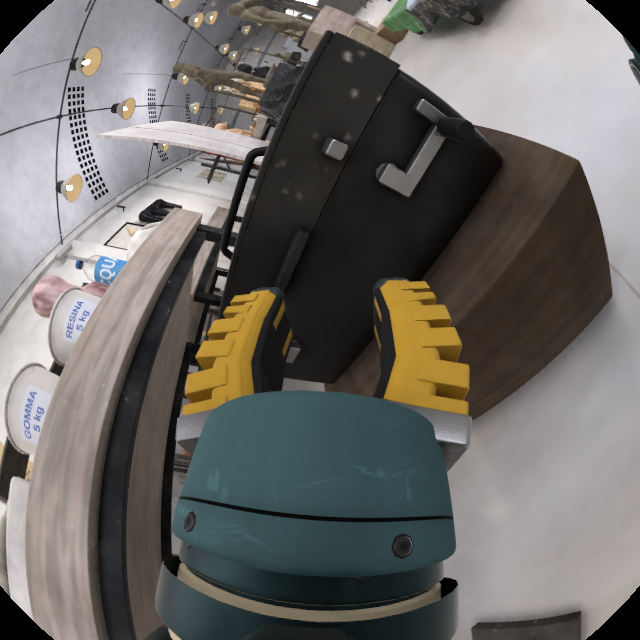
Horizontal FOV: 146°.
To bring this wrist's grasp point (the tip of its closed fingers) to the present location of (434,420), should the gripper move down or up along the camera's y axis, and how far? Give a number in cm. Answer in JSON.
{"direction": "down", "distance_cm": 2.3}

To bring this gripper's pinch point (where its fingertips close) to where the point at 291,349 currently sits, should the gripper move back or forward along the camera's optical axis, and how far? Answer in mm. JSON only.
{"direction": "forward", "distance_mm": 150}

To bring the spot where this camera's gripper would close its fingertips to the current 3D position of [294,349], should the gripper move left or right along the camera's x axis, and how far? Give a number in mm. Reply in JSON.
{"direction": "left", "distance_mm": 32}

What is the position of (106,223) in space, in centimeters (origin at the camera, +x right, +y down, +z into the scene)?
(-497.4, -224.8, 403.2)

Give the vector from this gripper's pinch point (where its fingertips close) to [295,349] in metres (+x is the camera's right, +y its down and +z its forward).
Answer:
(-0.031, 0.031, 0.151)

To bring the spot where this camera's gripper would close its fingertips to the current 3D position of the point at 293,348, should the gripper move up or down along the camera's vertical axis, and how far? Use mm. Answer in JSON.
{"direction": "down", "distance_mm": 30}

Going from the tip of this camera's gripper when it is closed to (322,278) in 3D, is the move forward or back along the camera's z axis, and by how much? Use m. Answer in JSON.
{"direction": "forward", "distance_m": 0.104}

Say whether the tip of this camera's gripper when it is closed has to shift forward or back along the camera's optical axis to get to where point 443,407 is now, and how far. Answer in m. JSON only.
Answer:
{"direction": "back", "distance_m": 0.063}

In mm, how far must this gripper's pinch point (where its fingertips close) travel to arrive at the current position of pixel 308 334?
158

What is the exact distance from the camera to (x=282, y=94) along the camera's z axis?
1.846m

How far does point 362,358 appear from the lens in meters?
0.314

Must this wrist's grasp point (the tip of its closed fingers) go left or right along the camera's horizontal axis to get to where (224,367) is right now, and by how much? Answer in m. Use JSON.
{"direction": "left", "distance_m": 0.036}

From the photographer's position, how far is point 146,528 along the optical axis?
488 mm

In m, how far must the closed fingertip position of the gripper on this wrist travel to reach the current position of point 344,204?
0.105

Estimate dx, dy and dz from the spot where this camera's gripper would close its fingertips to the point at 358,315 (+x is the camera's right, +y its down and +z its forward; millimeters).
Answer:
(36, -6, 144)

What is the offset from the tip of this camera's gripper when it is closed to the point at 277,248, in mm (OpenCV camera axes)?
(-39, -59, 76)

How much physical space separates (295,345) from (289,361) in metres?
0.025

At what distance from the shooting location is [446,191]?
0.558ft
